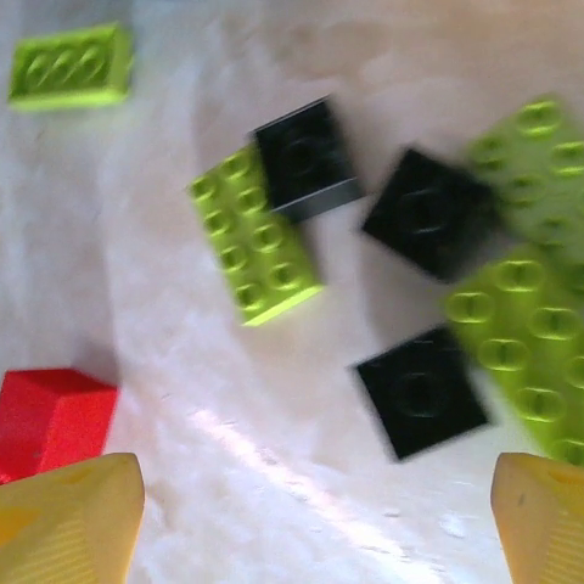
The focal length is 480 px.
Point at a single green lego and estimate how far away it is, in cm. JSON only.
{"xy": [69, 67], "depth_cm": 22.2}
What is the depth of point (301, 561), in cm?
17.1
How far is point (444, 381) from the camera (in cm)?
13.9
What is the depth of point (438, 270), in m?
0.14
